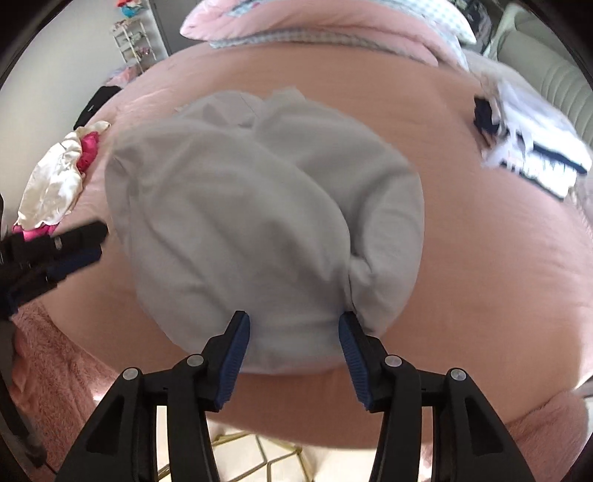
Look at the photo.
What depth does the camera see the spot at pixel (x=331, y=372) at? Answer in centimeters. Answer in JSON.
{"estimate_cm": 12.3}
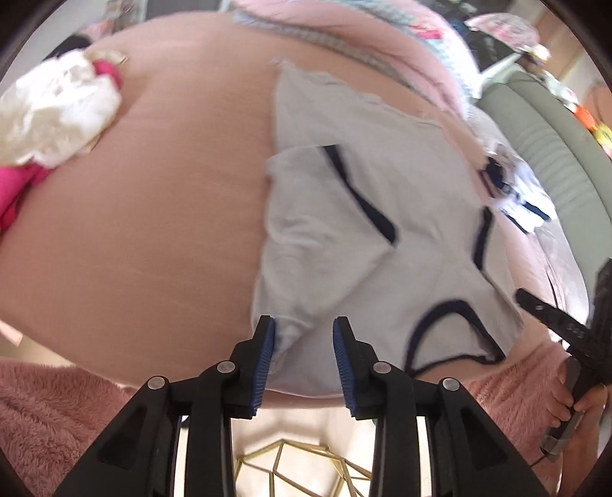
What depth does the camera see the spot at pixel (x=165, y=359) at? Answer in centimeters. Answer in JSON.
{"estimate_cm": 11.4}
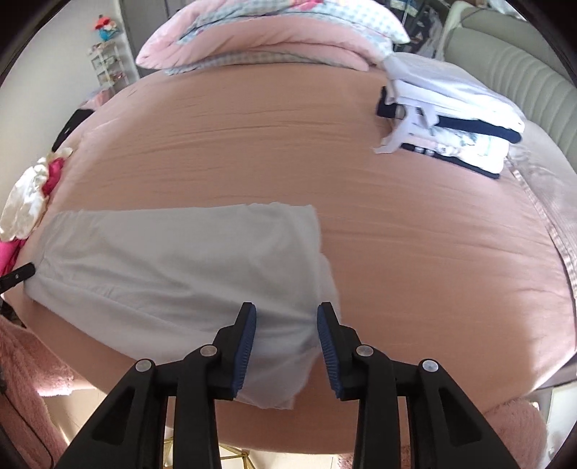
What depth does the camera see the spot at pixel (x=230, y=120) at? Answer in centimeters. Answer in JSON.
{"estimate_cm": 30.6}
